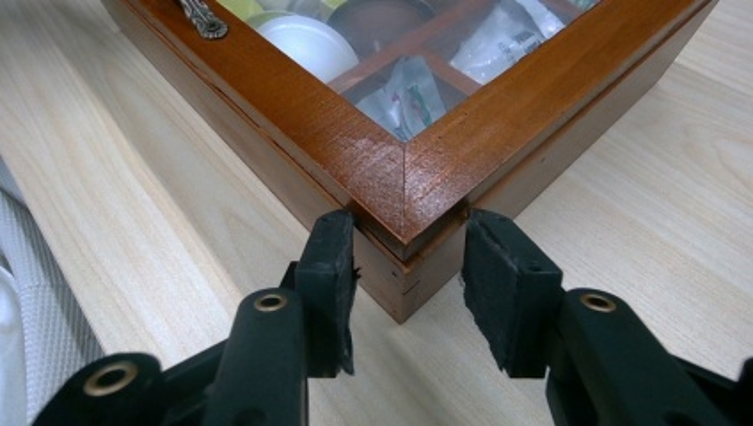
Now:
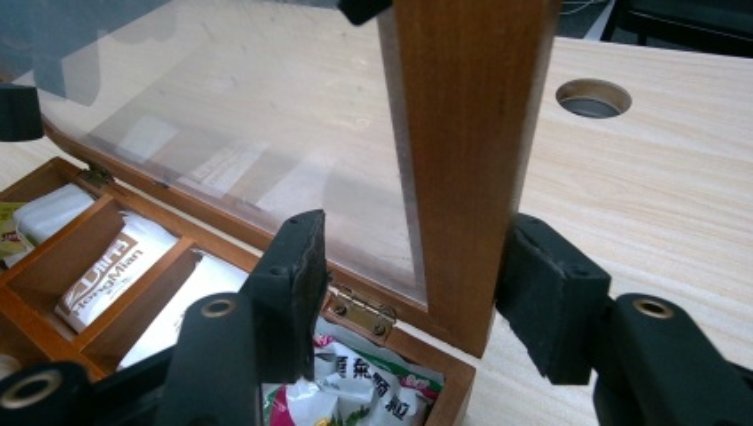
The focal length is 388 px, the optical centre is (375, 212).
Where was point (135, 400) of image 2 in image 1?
on the gripper
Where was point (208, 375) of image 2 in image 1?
on the gripper
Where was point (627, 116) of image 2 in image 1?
out of view
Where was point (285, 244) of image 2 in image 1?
on the gripper
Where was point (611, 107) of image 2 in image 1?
out of view
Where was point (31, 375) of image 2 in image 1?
on the gripper
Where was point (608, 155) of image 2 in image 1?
out of view
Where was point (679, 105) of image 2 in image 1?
out of view
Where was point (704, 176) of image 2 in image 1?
out of view
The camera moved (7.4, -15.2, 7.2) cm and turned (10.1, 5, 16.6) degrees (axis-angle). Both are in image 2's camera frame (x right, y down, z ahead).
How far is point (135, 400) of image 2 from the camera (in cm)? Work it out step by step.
Match in image 1: it moves with the camera, so can't triangulate
Depth ~ 5.9 cm
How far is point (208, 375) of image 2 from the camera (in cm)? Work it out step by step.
Match in image 1: it moves with the camera, so can't triangulate
Depth ~ 5.1 cm
